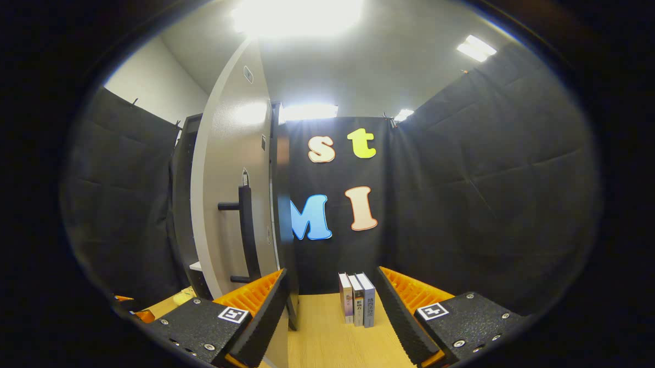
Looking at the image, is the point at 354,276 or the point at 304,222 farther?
the point at 304,222

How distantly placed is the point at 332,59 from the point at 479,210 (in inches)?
78.16

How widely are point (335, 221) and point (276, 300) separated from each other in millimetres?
872

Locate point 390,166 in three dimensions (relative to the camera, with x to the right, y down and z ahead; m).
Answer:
(0.402, -0.132, 1.060)

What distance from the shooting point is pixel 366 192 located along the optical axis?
1.01 metres

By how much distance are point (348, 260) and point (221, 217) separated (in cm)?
90.3

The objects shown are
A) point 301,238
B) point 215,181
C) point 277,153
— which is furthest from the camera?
point 301,238

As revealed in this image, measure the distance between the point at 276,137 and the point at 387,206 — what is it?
78.1 cm

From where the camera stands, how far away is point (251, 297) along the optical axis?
0.282ft

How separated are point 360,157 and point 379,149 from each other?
0.514 feet

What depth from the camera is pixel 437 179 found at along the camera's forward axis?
0.70 meters

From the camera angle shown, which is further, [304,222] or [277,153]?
[304,222]

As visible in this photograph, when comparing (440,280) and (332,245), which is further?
(332,245)

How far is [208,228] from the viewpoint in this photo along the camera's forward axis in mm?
116

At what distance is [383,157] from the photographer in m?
1.08

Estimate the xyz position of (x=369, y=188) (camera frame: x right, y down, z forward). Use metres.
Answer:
(0.248, 0.026, 1.014)

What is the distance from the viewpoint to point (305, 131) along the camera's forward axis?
1.10 metres

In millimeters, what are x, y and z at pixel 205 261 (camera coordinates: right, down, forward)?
(-103, 71, 106)

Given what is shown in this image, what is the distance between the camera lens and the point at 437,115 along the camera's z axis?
696 millimetres

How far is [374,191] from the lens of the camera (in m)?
1.01

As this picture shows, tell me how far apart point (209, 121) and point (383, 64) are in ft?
6.93

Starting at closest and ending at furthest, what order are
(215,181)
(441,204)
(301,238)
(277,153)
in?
1. (215,181)
2. (277,153)
3. (441,204)
4. (301,238)

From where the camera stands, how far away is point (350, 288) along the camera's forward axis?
404mm
